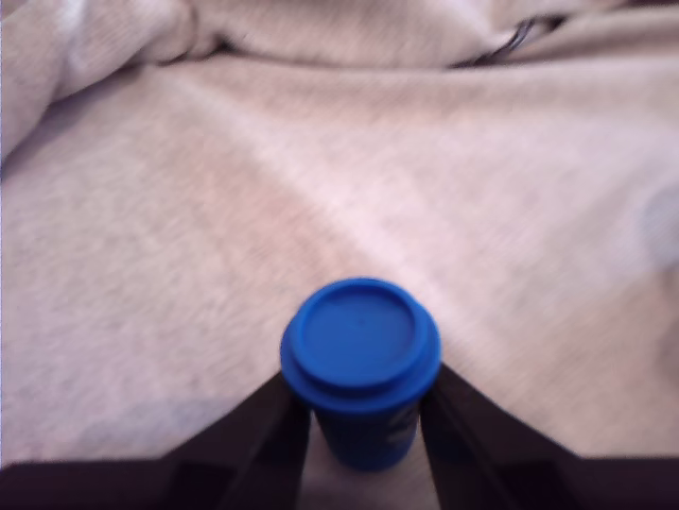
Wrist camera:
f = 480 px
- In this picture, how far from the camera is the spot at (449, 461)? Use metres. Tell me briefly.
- Somewhere near 0.100 meters.
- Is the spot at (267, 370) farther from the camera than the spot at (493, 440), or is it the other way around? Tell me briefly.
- I think the spot at (267, 370).
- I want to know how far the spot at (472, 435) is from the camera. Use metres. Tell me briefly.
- Approximately 0.086 meters.
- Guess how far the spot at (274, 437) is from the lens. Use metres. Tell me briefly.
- Close to 0.094 meters.
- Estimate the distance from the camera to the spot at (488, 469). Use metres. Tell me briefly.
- I'd estimate 0.078 meters.
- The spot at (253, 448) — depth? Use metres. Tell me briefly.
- Its depth is about 0.084 meters.
